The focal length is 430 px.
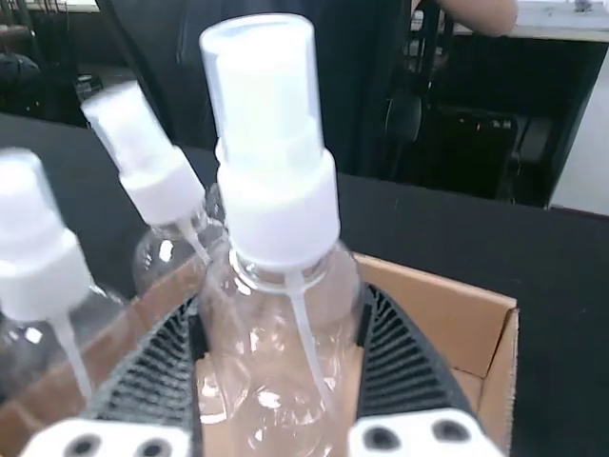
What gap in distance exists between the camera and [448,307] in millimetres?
208

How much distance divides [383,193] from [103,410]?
0.31 meters

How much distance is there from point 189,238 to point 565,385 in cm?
19.9

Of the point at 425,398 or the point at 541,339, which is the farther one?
the point at 541,339

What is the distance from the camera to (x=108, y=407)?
8.3cm

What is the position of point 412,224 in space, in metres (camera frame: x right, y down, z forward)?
(0.088, 0.001, 0.334)

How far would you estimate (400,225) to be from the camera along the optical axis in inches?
13.12

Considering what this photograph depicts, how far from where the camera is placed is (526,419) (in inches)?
8.04

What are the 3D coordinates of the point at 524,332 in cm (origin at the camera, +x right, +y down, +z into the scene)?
(12.7, 6.2, 24.5)

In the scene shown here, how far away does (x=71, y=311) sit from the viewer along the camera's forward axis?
4.85 inches

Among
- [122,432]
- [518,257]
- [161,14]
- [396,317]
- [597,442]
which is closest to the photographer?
[122,432]

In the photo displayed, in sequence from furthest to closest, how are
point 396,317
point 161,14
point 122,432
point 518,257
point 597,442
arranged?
point 161,14 > point 518,257 > point 597,442 > point 396,317 > point 122,432

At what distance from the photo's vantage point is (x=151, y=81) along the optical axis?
642mm

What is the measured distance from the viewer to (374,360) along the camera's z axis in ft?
0.32

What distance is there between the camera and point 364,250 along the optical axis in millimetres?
308

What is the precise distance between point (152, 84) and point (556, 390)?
62.3 centimetres

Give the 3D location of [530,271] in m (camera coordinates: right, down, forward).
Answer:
(0.152, 0.032, 0.286)

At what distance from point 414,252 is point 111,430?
0.26 metres

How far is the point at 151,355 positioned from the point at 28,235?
45 mm

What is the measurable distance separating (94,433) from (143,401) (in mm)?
11

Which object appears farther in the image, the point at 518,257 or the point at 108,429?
the point at 518,257

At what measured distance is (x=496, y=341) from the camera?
0.669 feet

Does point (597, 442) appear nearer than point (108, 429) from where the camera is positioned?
No
